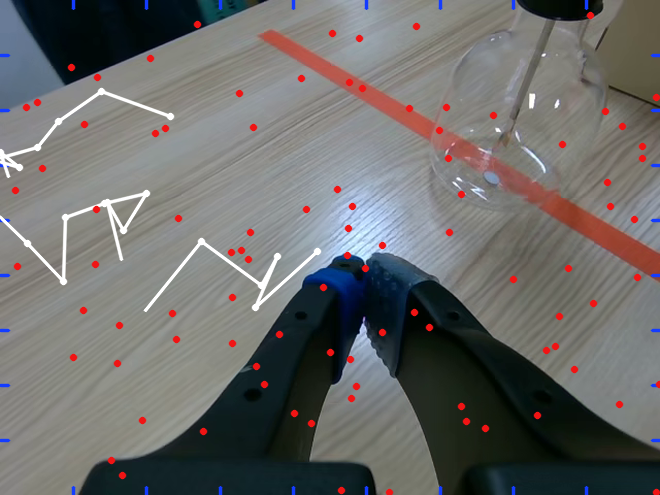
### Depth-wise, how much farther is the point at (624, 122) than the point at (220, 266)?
The point at (624, 122) sits 2.3 in further back.

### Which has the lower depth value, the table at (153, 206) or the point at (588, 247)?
The point at (588, 247), by the look of it.

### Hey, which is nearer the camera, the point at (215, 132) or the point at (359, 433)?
That's the point at (359, 433).

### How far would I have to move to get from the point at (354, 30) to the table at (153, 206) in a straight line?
approx 11.0 in

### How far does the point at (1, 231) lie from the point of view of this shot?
Close to 11.2 in.

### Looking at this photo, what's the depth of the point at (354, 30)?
Estimated at 16.4 in.

